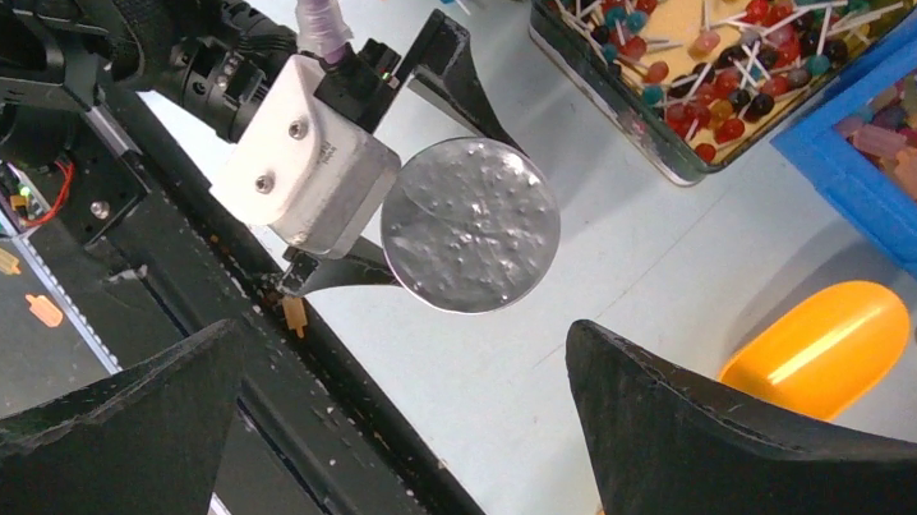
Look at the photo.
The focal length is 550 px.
> The round silver lid less wide than 20cm? Write 1 for yes and 0 for no.
1
> Checking: how far is the blue bin from my camera right now in cm?
32.2cm.
